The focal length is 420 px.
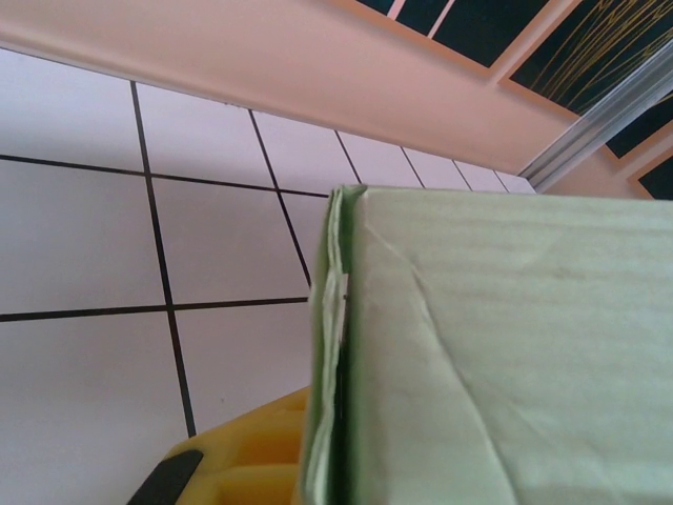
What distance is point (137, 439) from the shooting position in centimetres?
18.8

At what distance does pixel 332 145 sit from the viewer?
422 millimetres

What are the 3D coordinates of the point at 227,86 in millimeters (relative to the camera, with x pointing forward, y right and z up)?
(384, -99, 156)

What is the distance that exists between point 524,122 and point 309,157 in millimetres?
380

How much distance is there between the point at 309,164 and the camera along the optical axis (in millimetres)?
381

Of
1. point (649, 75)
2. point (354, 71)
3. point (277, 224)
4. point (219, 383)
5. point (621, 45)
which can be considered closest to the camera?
point (219, 383)

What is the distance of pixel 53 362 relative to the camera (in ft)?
0.617

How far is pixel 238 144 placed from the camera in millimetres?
345

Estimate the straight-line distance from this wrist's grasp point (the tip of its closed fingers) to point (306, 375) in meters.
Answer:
0.167

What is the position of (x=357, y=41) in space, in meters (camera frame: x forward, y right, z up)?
(0.400, 0.022, 0.206)

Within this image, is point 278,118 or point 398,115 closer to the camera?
point 278,118

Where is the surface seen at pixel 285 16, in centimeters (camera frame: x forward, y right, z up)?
(35.6, -4.2, 20.6)

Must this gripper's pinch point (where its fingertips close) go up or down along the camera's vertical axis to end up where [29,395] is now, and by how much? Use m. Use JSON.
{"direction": "down", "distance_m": 0.026}

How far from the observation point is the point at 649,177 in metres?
0.608

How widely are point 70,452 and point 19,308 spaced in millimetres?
72

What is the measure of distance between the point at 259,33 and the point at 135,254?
23.3cm

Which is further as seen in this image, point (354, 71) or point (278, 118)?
point (354, 71)

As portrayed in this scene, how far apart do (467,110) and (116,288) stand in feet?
1.552

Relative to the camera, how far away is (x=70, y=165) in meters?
0.251

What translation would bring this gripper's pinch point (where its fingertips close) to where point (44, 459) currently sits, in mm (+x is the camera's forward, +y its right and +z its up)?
(74, -119, -49)

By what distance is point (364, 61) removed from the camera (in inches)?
16.56

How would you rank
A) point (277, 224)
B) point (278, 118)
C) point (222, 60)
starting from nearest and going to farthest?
point (277, 224) < point (222, 60) < point (278, 118)

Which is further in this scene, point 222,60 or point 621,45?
point 621,45

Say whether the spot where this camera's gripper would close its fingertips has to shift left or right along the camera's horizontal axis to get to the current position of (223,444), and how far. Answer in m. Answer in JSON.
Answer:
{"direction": "left", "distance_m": 0.020}

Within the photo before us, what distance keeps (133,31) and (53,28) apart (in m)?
0.053

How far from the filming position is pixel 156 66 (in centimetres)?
34.7

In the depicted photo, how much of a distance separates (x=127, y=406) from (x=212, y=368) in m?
0.046
